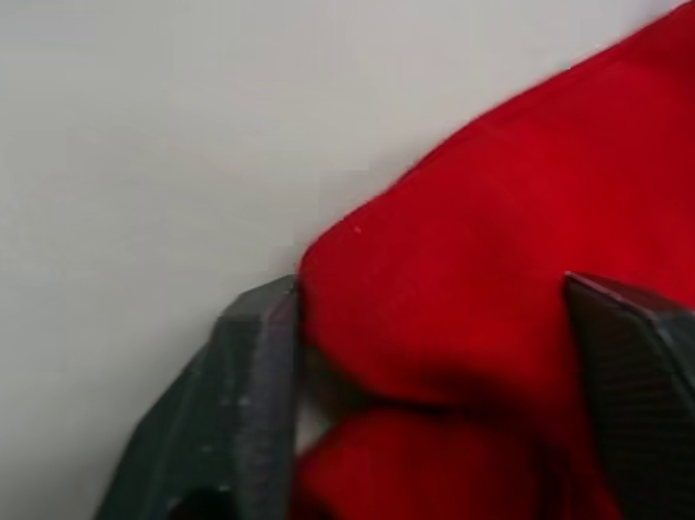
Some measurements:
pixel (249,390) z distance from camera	6.7cm
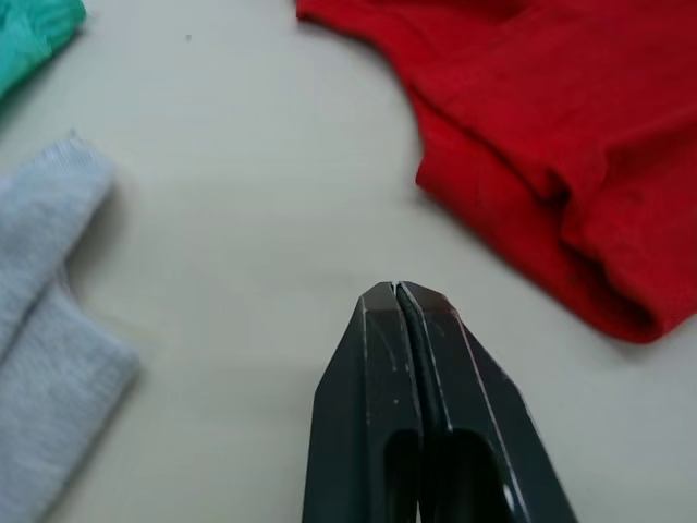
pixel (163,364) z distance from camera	11.3cm
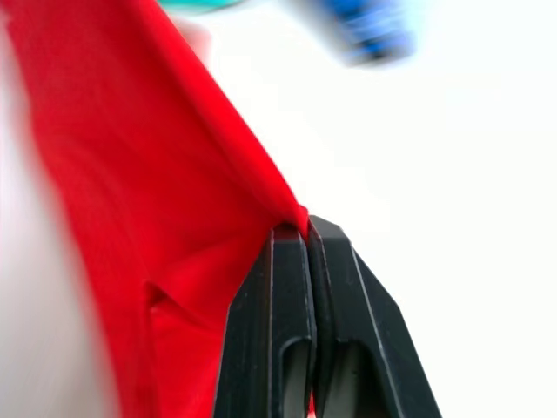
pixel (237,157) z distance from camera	8.7cm
